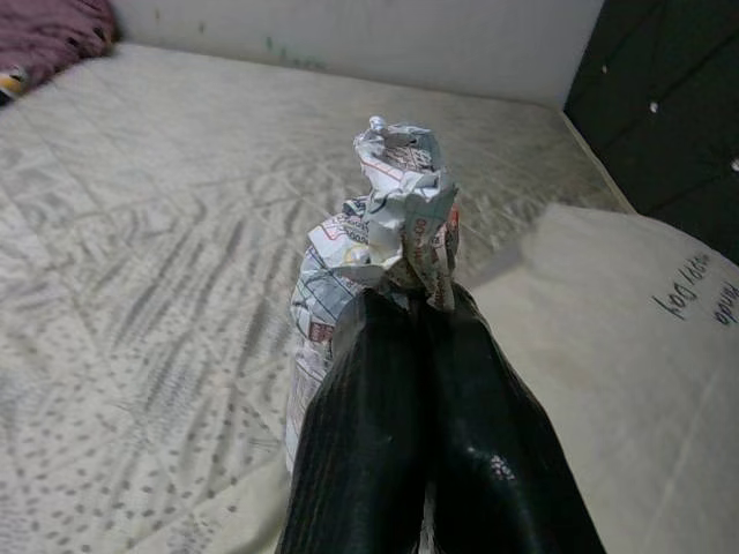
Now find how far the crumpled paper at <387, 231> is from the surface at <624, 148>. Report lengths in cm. It's about 105.0 centimeters.
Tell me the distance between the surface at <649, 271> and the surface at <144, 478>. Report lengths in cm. 51.0 centimeters or so.
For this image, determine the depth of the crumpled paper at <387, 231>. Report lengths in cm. Maybe 7.4 centimeters.
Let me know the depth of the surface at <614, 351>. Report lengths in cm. About 37.6 centimeters.
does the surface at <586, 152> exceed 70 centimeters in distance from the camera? yes
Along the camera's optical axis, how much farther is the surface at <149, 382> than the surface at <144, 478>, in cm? The surface at <149, 382> sits 7.2 centimeters further back.
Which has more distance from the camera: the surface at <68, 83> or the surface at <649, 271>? That would be the surface at <68, 83>.
